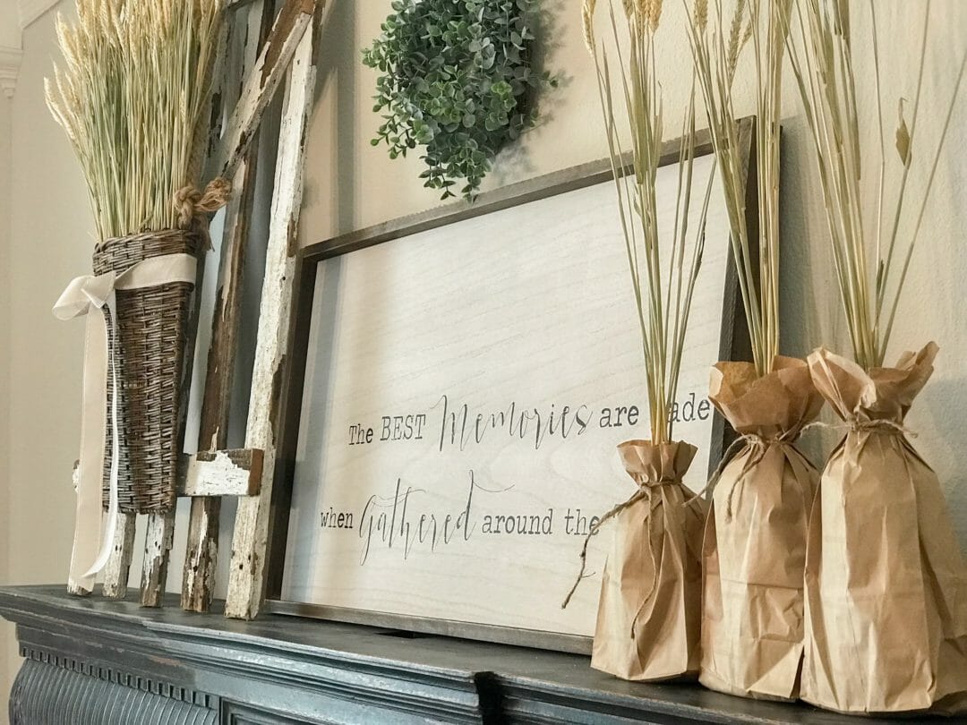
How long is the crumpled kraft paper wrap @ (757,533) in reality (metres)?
The span of the crumpled kraft paper wrap @ (757,533) along its longest direction is 0.29 metres.
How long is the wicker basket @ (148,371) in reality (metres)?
The span of the wicker basket @ (148,371) along its longest direction is 0.37 metres.
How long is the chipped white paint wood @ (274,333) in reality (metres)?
The span of the chipped white paint wood @ (274,333) along its longest direction is 0.75 metres.
